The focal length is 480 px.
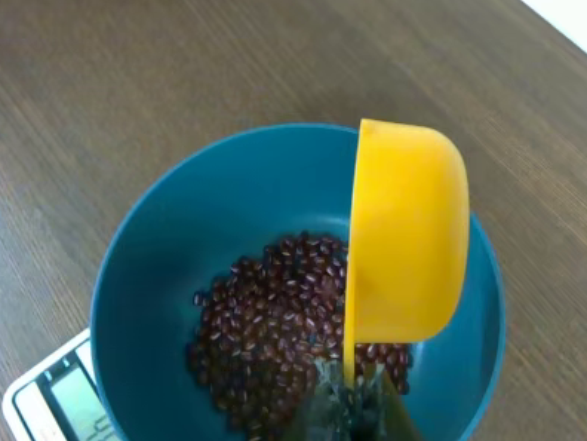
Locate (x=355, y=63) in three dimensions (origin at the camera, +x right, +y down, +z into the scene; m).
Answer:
(0.051, -0.128, 0.386)

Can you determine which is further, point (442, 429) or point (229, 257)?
point (229, 257)

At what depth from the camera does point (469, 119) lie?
35.8cm

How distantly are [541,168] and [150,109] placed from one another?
0.968 ft

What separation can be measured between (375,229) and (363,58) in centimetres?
31.7

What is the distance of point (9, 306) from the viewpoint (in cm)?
31.3

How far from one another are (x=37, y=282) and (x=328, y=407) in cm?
29.3

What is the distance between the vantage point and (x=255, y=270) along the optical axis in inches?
10.65

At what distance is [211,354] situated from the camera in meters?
0.251

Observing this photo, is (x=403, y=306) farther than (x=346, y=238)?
No

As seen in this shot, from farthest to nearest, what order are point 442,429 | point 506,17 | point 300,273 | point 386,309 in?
1. point 506,17
2. point 300,273
3. point 442,429
4. point 386,309

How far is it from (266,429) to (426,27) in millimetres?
338

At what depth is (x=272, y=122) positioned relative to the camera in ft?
1.191

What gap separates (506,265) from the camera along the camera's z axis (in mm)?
307

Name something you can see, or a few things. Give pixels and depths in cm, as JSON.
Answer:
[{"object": "yellow scoop", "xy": [408, 233], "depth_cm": 10.3}]

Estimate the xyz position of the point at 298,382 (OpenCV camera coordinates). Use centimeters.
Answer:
(0.3, 8.0, 24.3)

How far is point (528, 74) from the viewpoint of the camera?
1.228ft

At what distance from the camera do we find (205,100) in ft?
1.227
